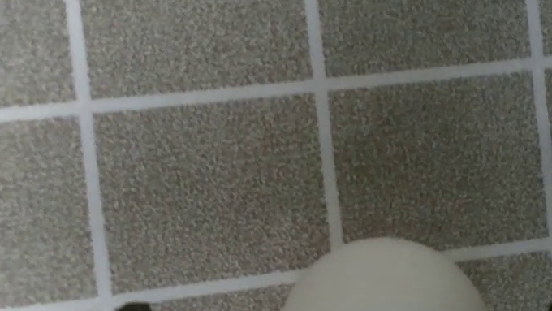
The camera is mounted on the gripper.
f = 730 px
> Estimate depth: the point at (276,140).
Approx. 15.3 centimeters.
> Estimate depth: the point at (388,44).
Approx. 15.5 centimeters.
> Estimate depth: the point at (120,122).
Approx. 15.1 centimeters.
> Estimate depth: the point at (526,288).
Approx. 15.6 centimeters.
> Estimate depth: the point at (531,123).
Approx. 15.7 centimeters.
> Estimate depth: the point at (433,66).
Approx. 15.6 centimeters.
